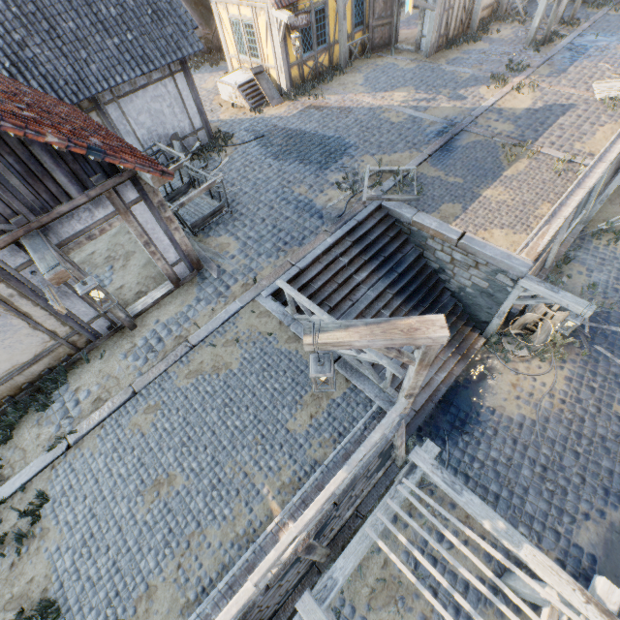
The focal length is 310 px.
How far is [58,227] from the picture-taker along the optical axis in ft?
18.0

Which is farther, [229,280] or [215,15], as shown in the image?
[215,15]

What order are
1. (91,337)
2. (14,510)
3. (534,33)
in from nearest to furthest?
(14,510) < (91,337) < (534,33)

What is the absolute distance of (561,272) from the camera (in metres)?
10.7

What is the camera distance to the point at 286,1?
1112 centimetres

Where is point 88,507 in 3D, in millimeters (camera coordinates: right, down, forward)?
(-3838, 3418, 5375)

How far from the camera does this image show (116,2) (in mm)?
8297

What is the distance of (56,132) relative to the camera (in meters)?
4.30

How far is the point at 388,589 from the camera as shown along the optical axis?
267 inches

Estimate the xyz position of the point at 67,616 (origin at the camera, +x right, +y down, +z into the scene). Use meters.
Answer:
(-3.59, 4.53, 4.58)

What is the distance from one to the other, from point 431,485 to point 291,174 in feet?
32.6

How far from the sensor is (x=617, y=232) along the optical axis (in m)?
11.4

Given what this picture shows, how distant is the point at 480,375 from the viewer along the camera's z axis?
9164 mm

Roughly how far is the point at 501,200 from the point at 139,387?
10.2 m

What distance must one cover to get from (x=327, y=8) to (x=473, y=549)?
18926 millimetres

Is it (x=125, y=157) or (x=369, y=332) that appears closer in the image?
(x=369, y=332)

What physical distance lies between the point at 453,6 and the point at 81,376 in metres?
19.8

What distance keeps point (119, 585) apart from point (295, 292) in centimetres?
541

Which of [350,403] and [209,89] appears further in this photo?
[209,89]

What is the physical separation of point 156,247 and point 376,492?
25.3 ft

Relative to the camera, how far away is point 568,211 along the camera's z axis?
7863 millimetres

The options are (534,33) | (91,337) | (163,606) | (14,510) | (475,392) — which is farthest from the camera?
(534,33)

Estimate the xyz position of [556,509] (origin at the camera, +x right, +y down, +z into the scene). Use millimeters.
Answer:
(5747, 4641, 7227)
